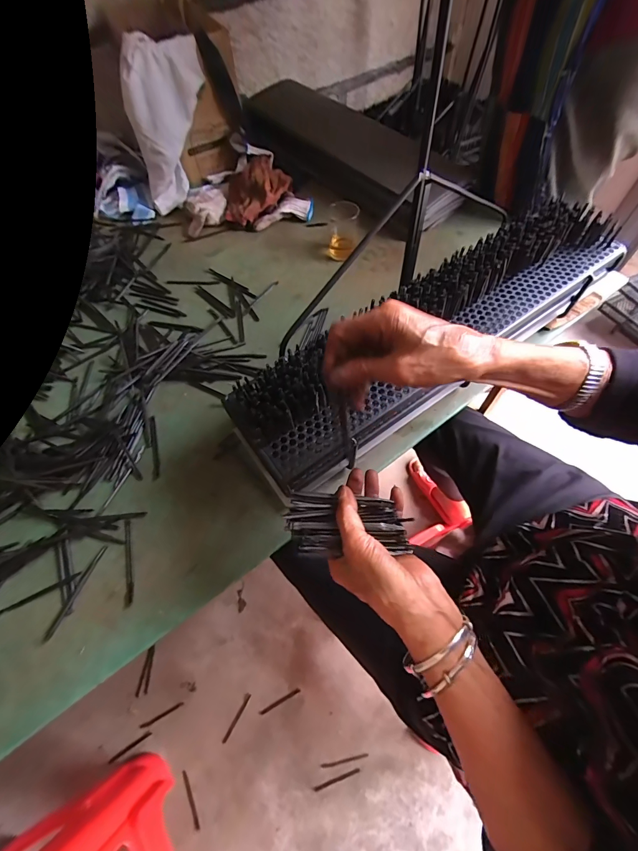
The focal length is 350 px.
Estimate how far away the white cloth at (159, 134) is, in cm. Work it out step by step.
Endpoints: (161, 39), (161, 215)
Actual size ≈ 35.4 cm
Apparent size = 215 - 39 = 176 px
Distance = focal length * actual size / apparent size = 350 * 35.4 / 176 = 70.4 cm
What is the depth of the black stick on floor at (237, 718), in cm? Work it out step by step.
Endpoints: (249, 692), (223, 744)
Actual size ≈ 13.7 cm
Apparent size = sqrt((249 - 223)^2 + (744 - 692)^2) = 58 px
Distance = focal length * actual size / apparent size = 350 * 13.7 / 58 = 82.7 cm
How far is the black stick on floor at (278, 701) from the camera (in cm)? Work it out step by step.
Endpoints: (259, 715), (300, 688)
Actual size ≈ 11.4 cm
Apparent size = sqrt((300 - 259)^2 + (715 - 688)^2) = 49 px
Distance = focal length * actual size / apparent size = 350 * 11.4 / 49 = 81.4 cm
